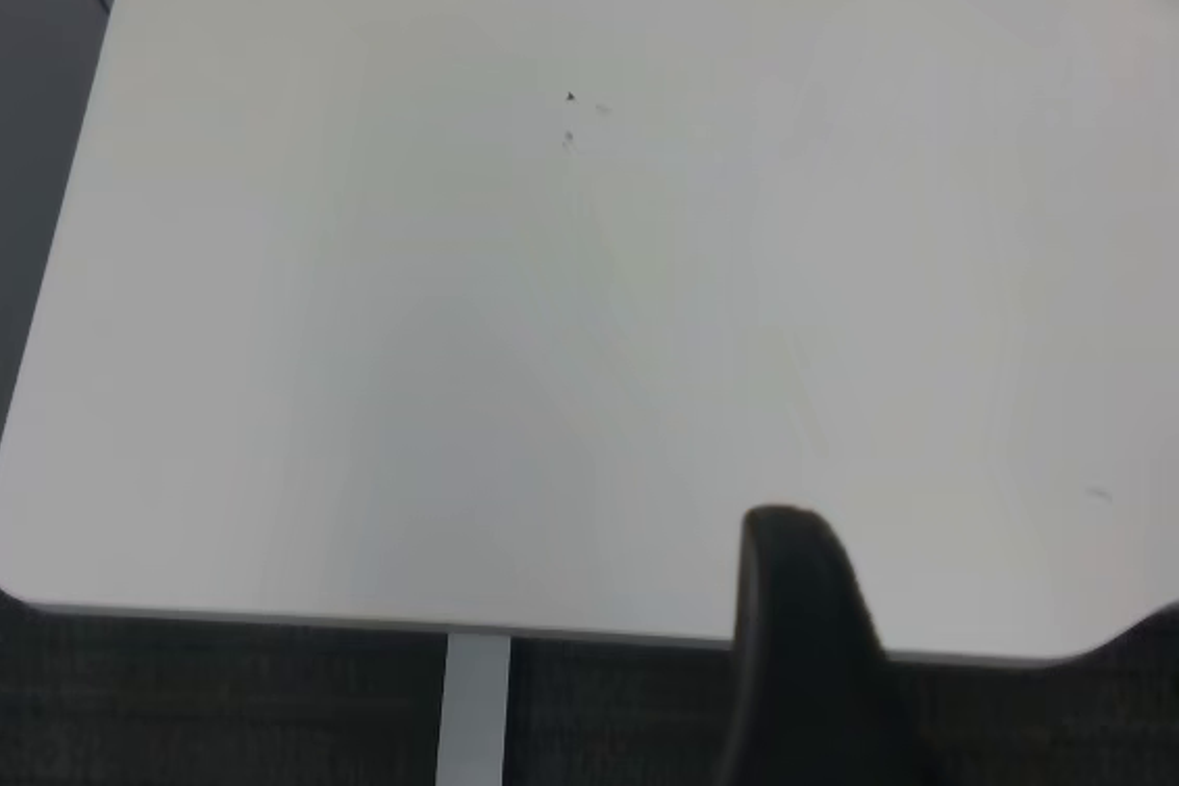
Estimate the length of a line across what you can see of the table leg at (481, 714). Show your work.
Actual span ≈ 6.3 cm
Endpoints: (442, 712), (504, 716)
Apparent span = √((504 − 442)² + (716 − 712)²) = 62 px
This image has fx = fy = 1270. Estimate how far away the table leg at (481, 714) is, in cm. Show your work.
Depth = focal length × actual span ÷ apparent span = 1270 × 6.3 ÷ 62 = 129.0 cm
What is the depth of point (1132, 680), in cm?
127.8
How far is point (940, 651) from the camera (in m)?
0.456
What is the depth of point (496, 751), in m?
1.273
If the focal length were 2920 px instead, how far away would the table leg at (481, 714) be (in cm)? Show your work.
Depth = focal length × actual span ÷ apparent span = 2920 × 6.3 ÷ 62 = 296.7 cm
